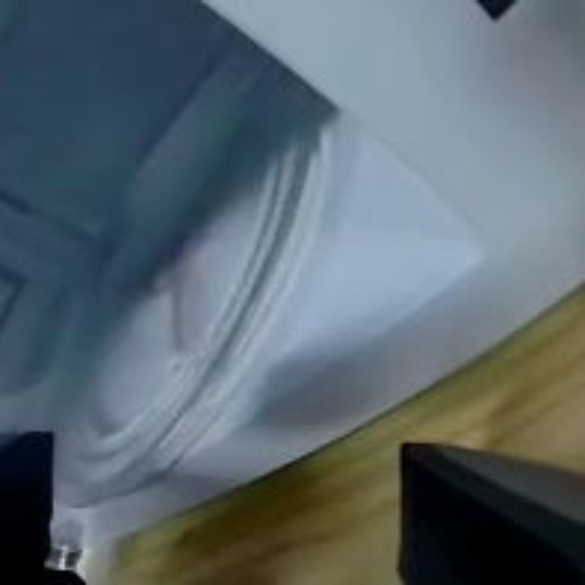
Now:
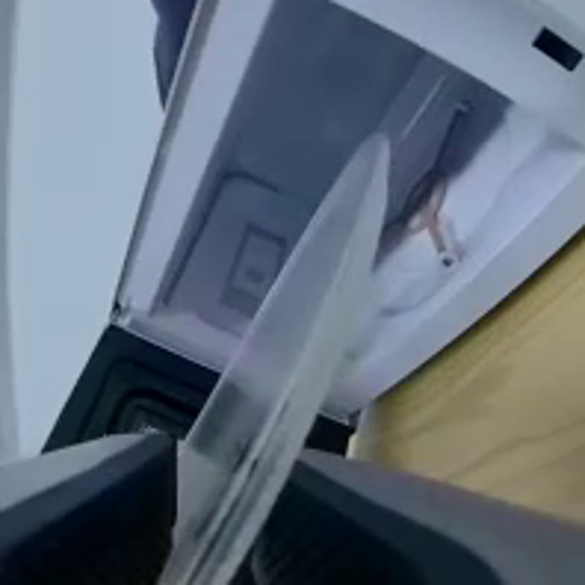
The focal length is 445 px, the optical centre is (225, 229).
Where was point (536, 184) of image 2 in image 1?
[353, 287]
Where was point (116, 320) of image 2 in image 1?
out of view
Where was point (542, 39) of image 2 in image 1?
out of view
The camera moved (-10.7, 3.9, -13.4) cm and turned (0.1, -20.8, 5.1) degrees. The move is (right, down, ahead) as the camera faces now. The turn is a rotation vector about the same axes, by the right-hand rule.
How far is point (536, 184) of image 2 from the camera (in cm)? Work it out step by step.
Same point in image 1: (353, 287)
Lens distortion: too large to triangulate
Depth by eye ≈ 23.8 cm
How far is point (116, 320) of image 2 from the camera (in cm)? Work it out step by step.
Same point in image 1: out of view, so can't triangulate
Depth by eye ≈ 37.5 cm
